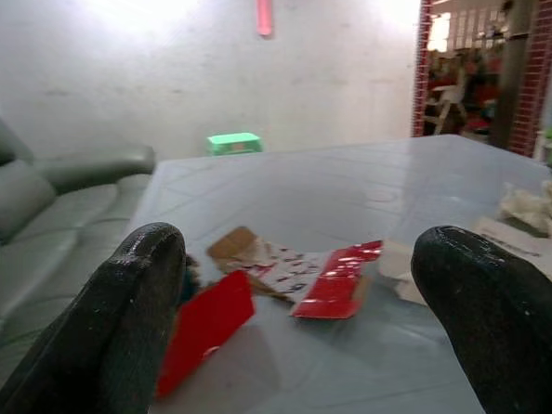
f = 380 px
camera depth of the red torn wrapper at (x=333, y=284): 34.9 cm.
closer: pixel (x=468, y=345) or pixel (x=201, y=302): Pixel (x=468, y=345).
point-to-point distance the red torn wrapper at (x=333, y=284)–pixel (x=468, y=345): 27.3 cm.
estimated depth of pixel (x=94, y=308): 6.4 cm.
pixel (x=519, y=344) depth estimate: 6.6 cm.
